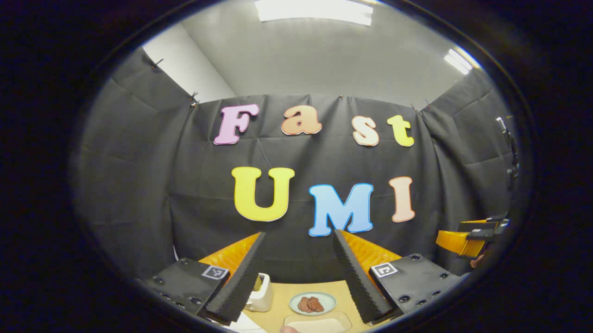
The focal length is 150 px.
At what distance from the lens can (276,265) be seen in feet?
2.18

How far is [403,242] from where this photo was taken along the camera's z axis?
0.62 m

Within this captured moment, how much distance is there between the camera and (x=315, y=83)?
6.776ft

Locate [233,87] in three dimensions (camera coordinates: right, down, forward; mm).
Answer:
(-1185, -1702, 2152)

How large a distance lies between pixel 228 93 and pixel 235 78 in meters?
0.36

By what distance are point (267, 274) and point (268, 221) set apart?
1.281 ft

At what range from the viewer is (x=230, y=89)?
86.46 inches

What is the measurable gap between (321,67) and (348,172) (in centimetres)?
195.1

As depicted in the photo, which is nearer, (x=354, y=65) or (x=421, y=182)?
(x=421, y=182)

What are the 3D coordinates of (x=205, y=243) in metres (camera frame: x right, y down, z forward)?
(-0.571, 0.535, 0.677)

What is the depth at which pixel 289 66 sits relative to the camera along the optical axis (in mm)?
1724

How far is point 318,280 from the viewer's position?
63.5 cm

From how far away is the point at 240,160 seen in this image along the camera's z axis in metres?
0.86

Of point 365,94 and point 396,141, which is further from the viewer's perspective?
point 365,94

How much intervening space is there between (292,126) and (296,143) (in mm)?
145

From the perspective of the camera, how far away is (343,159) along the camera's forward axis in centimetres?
81.7

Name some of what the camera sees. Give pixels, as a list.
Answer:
- white toaster [260, 292]
- wooden table [278, 296]
- pale tray [319, 324]

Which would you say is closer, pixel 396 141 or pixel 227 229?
pixel 227 229
